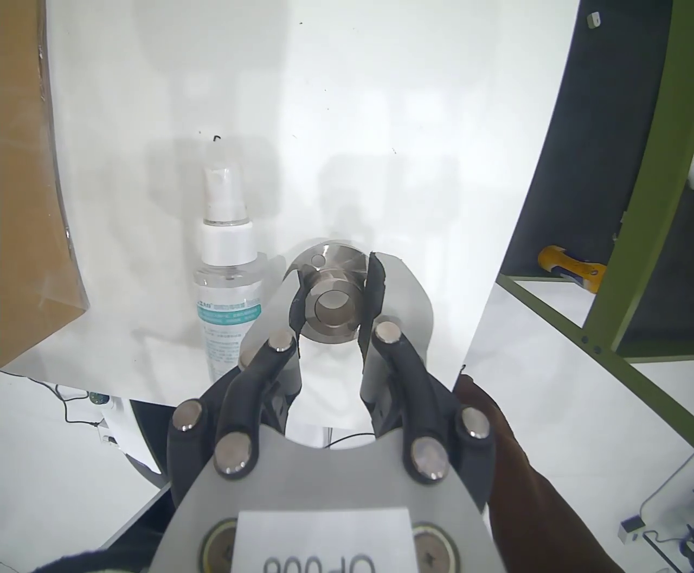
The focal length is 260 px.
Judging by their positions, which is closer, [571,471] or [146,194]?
[146,194]

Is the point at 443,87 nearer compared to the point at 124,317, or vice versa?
the point at 443,87

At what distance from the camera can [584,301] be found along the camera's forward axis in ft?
2.62

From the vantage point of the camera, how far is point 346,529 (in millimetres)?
44

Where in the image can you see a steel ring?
(331, 306)

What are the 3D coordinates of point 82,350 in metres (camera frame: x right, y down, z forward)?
(-0.198, 0.059, 0.193)

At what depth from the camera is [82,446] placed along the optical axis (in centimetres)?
118.0

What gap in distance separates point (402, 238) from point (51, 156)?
200 millimetres

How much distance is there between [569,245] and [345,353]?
763mm

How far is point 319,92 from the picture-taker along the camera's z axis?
4.69 inches

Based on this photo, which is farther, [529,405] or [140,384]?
[529,405]

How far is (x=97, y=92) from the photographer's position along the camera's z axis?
0.403 feet

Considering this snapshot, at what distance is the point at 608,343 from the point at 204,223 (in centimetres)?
51.9

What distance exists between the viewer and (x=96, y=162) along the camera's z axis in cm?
13.7

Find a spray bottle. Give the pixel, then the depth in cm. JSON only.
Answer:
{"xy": [228, 287], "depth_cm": 13.3}

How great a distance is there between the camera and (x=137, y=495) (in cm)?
132.4

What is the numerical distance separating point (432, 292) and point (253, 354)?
11.2cm

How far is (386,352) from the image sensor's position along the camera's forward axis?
0.271ft

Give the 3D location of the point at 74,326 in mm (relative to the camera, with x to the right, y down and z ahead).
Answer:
(-195, 39, 185)
